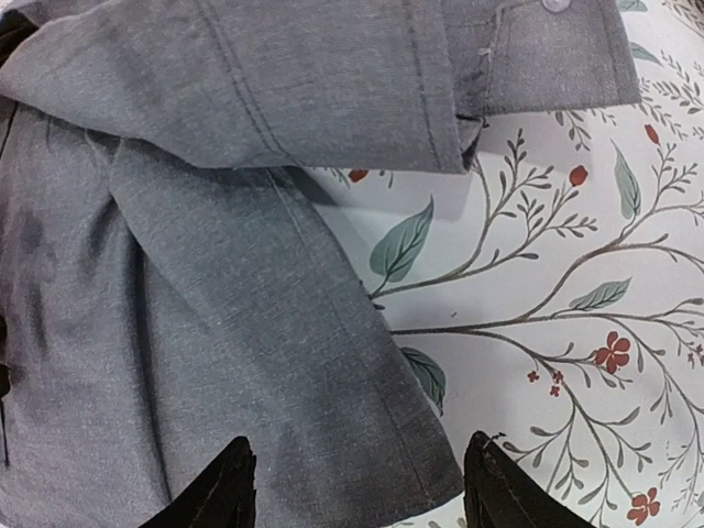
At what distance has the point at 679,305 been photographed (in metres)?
0.112

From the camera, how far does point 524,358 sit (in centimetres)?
11.8

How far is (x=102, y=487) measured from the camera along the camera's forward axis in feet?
0.416

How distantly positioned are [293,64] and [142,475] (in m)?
0.163

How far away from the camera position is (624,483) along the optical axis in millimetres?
105

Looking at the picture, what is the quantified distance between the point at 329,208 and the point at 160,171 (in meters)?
0.064

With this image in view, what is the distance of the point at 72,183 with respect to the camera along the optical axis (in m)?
0.145

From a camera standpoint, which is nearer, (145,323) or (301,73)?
(301,73)

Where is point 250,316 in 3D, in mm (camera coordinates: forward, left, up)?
(118, 34, -17)

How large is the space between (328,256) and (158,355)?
80 millimetres

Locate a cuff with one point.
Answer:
(539, 55)

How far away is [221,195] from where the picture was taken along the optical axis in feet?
0.395

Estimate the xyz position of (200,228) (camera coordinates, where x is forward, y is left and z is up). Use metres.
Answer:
(0.119, 0.052, 0.011)

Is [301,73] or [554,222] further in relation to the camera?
[554,222]

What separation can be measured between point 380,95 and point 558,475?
0.459 ft

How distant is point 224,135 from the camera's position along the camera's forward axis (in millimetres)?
96

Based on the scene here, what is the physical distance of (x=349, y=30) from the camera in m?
0.068
